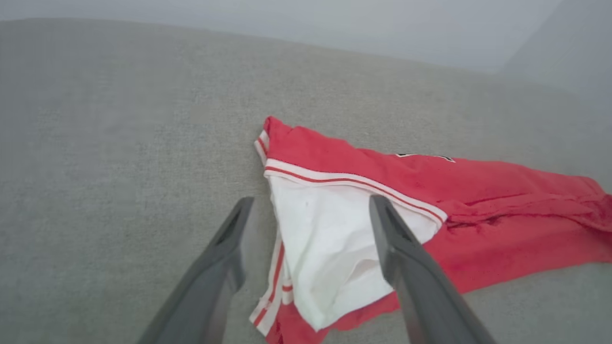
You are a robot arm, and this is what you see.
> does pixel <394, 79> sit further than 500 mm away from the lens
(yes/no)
no
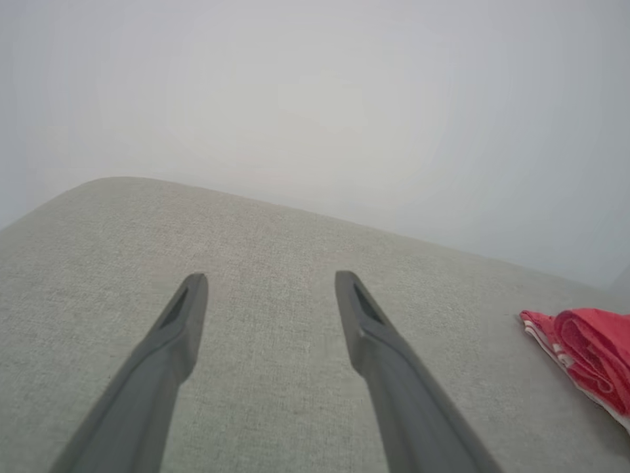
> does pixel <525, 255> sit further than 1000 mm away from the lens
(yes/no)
no
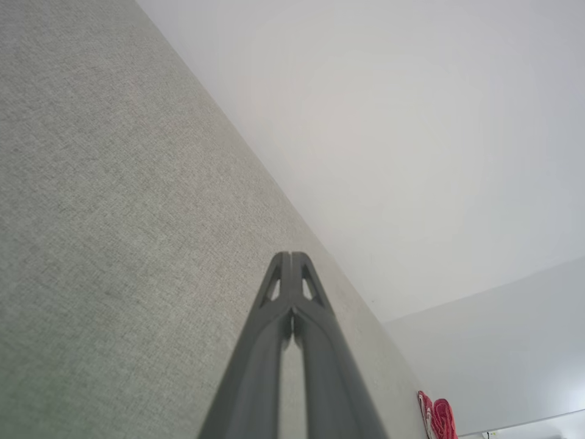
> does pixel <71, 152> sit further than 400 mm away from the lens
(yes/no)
no
